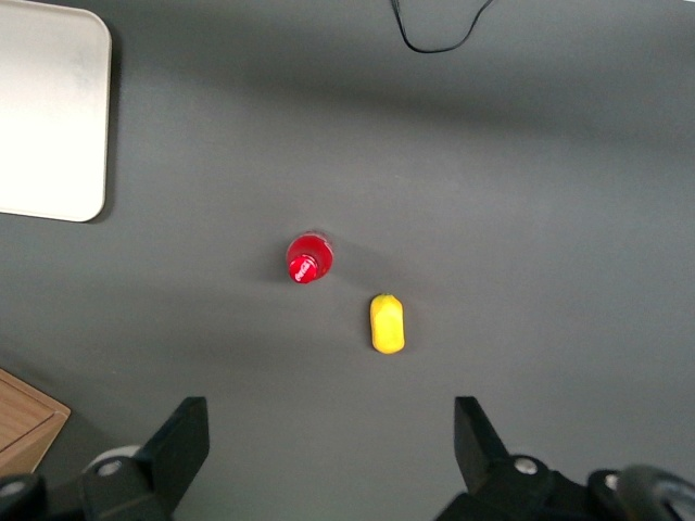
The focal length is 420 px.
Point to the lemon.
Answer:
(388, 322)

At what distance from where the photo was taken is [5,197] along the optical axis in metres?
0.554

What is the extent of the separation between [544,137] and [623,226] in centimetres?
17.3

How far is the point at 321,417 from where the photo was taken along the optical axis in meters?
0.613

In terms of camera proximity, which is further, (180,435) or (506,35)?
(506,35)

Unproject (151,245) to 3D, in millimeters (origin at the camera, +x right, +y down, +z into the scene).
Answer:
(-276, -21, 571)

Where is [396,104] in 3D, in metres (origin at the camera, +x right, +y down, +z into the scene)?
(0.059, -0.208, 0.555)

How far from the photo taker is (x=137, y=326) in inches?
23.05

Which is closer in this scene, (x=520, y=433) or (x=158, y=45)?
(x=158, y=45)

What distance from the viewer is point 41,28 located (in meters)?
0.527

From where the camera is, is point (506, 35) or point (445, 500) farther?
point (445, 500)

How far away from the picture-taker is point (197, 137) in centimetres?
55.2

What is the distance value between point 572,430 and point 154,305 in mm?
642

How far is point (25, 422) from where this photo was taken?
539 millimetres

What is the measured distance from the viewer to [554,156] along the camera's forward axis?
1.874 ft

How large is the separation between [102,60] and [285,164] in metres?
0.267

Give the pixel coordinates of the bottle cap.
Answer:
[308,261]

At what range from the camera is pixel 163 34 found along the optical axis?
0.533 meters

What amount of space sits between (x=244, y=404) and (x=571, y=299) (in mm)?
497
